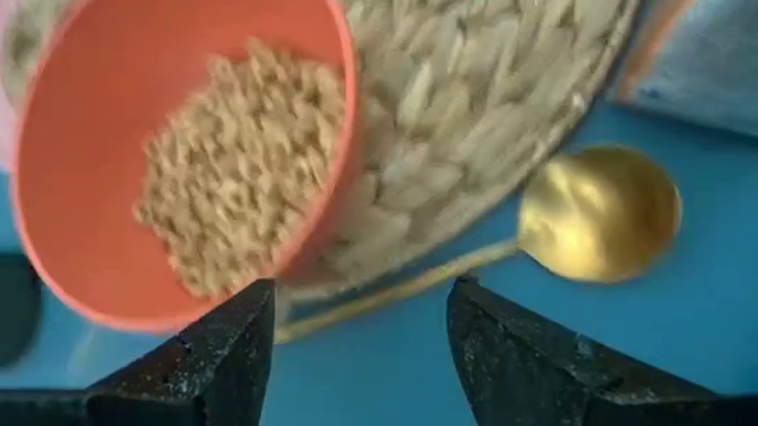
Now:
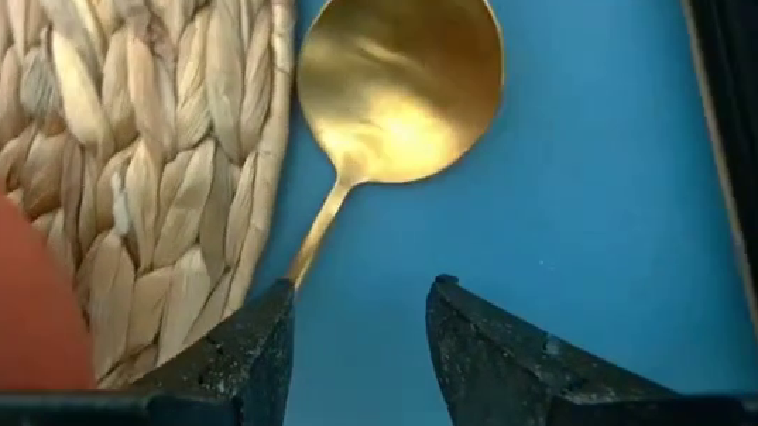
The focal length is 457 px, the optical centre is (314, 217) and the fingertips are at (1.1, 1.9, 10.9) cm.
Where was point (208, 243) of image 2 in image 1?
[417, 218]
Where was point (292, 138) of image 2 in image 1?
[503, 204]
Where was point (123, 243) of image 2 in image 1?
[377, 183]
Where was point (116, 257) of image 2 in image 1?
[368, 187]
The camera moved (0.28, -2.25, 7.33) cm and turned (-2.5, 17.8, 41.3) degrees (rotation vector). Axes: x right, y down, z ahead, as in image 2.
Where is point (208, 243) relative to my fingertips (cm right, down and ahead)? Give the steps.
Same point in image 1: (417, 218)
Lens distortion: small
With the camera's turn undone = (417, 218) rotated by (2.5, -17.8, -41.3) degrees = (254, 181)
Disparity in y = 181 - 243 = -62 px
Pixels from centre = 181 - 217 = -36 px
Depth = (focal length * move down - pixels from centre * move ahead) / disparity = (457 * (-2.25) - (-36) * 7.33) / (-62) = (-1028.25 - (-263.88)) / (-62) = -764.37 / (-62) = 12.3 cm
Right of the camera = (x - centre x) * depth / focal length = (208 - 314) * 12.3 / 457 = -2.9 cm
Down from the camera = (y - centre y) * depth / focal length = (243 - 217) * 12.3 / 457 = 0.7 cm
From the fingertips = (right, down, depth) - fingertips = (-2.9, 0.7, 12.3) - (1.1, 1.9, 10.9) = (-4.0, -1.2, 1.4) cm
Between the fingers? no
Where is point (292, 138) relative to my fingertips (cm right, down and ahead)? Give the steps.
Same point in image 1: (503, 204)
Lens distortion: small, but the shift is too small to rely on once the turn is undone
Depth by eye ≈ 12.5 cm
Right of the camera = (x - centre x) * depth / focal length = (292 - 314) * 12.5 / 457 = -0.6 cm
Down from the camera = (y - centre y) * depth / focal length = (138 - 217) * 12.5 / 457 = -2.2 cm
From the fingertips = (right, down, depth) - fingertips = (-0.6, -2.2, 12.5) - (1.1, 1.9, 10.9) = (-1.7, -4.1, 1.6) cm
Between the fingers? no
